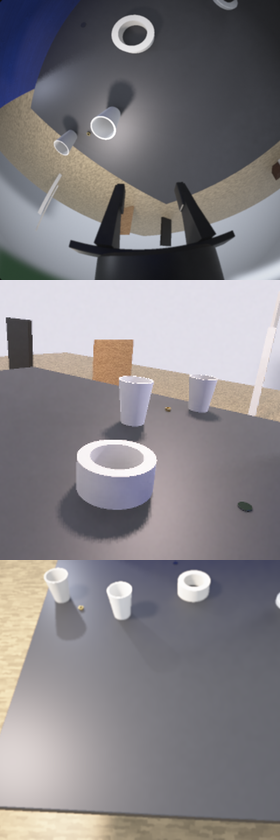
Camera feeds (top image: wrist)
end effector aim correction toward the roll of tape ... left: 39 millimetres, up: 263 millimetres
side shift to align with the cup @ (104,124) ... left: 131 millimetres
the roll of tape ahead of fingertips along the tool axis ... 267 millimetres
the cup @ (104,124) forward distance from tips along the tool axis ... 315 millimetres
